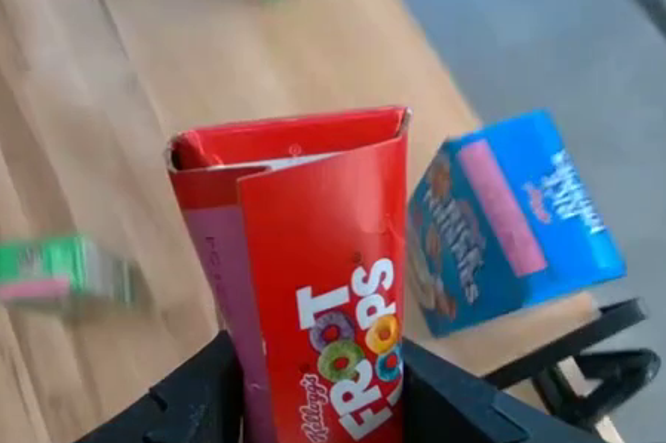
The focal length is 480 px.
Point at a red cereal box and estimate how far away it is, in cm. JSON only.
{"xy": [287, 182], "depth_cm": 6.7}
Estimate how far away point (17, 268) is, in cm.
33.2
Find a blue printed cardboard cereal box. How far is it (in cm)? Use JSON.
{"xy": [512, 246], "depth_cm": 17.2}
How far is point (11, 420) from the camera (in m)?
0.429
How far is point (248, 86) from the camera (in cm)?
33.3
